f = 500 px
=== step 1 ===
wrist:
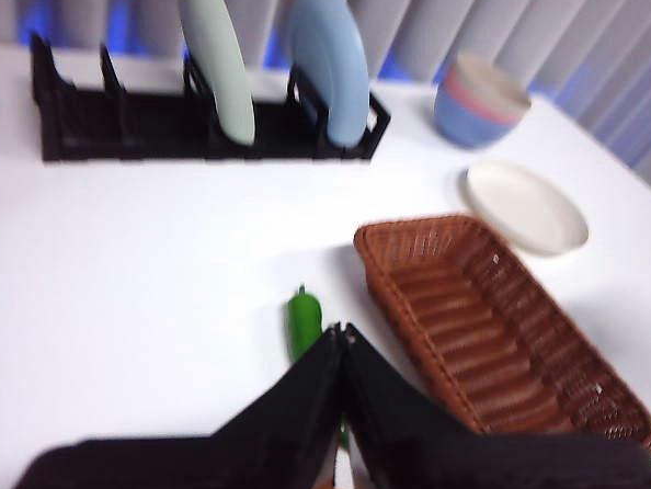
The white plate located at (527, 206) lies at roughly 75.0 cm from the camera.
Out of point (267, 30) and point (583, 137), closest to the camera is point (267, 30).
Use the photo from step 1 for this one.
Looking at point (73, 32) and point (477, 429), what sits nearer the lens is point (477, 429).
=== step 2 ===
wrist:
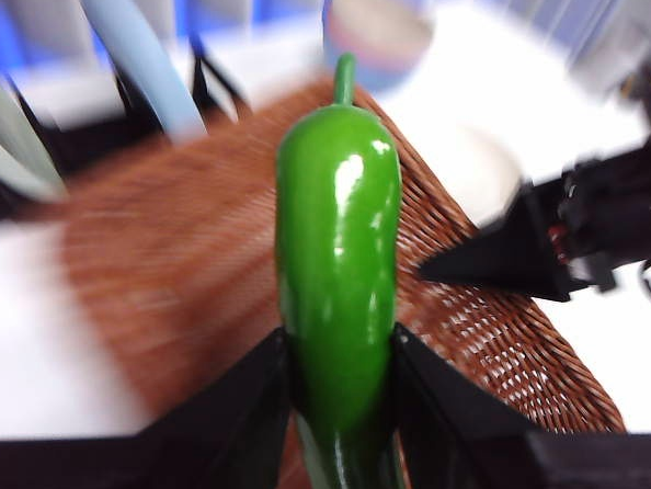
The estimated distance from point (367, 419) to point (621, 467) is 6.3 cm.
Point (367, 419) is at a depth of 10.9 cm.
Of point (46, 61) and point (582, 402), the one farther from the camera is point (46, 61).
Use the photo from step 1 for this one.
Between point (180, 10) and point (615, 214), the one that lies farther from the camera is point (615, 214).
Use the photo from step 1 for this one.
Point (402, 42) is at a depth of 86.9 cm.
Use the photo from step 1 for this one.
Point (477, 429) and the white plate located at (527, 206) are 47.1 cm apart.
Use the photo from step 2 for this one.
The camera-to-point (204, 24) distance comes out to 67.3 cm.
